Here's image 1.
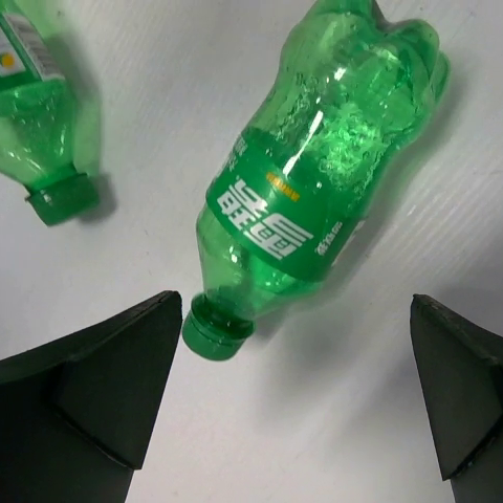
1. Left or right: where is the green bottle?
right
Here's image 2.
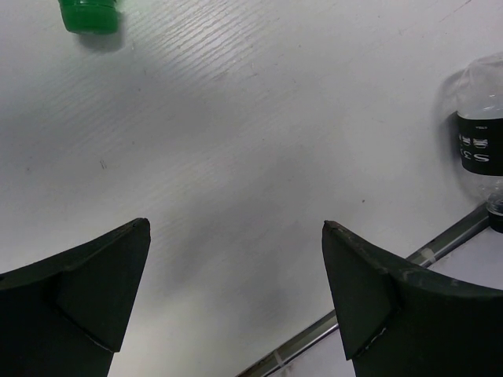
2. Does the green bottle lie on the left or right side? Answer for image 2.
left
